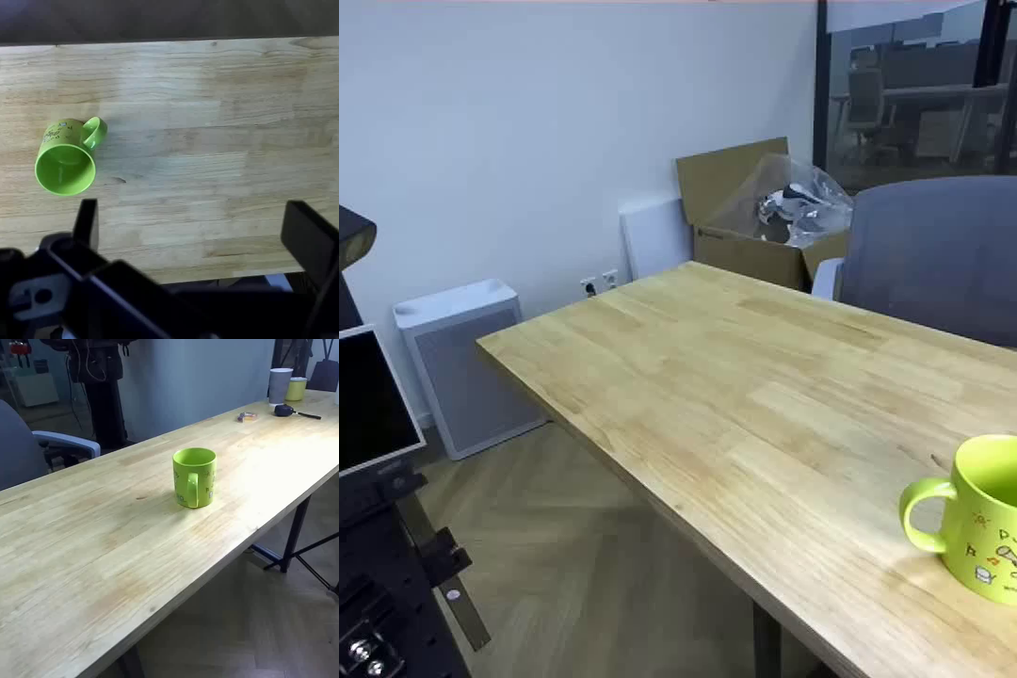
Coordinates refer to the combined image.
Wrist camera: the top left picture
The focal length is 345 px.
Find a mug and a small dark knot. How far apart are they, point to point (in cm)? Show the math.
Mug: at (65, 160), depth: about 57.5 cm
Small dark knot: at (118, 180), depth: about 61.8 cm
Offset in the image plane: about 9.5 cm
Depth offset = 61.8 - 57.5 = 4.3 cm
Straight-line distance = sqrt(offset in the image plane^2 + depth offset^2) = sqrt(9.5^2 + 4.3^2) = 10.4 cm
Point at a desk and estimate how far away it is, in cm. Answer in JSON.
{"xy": [182, 142], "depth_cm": 59.1}
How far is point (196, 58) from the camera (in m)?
0.522
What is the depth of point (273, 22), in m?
1.328
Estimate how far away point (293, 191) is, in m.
0.670
